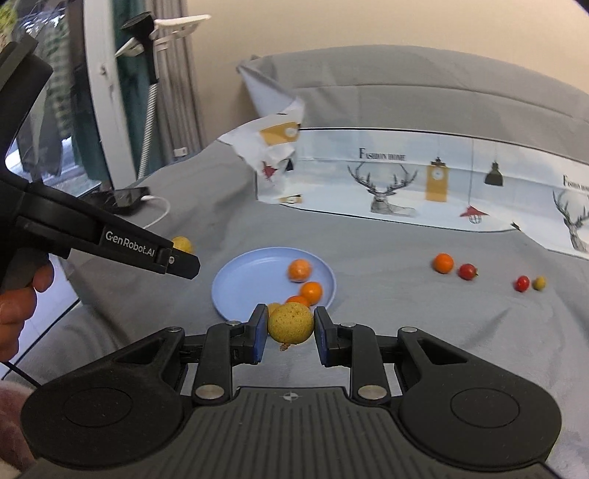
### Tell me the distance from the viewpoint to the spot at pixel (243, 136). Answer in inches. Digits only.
26.6

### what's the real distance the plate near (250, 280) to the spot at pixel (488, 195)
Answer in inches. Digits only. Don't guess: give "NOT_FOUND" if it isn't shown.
24.6

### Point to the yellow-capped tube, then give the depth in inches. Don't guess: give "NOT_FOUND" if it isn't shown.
NOT_FOUND

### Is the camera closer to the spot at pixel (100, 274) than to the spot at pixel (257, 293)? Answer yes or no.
yes

